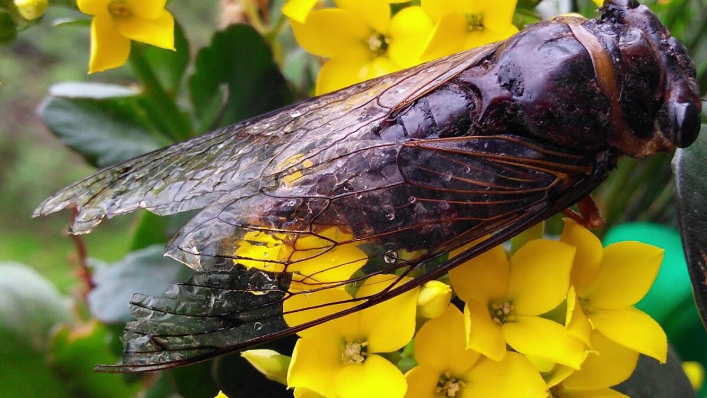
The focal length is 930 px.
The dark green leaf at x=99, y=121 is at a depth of 12 centimeters.
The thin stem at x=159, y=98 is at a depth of 12 centimeters.
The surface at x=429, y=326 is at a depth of 9 centimeters.
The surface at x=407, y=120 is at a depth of 9 centimeters.
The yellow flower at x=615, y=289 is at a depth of 9 centimeters.
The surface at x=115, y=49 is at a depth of 10 centimeters.
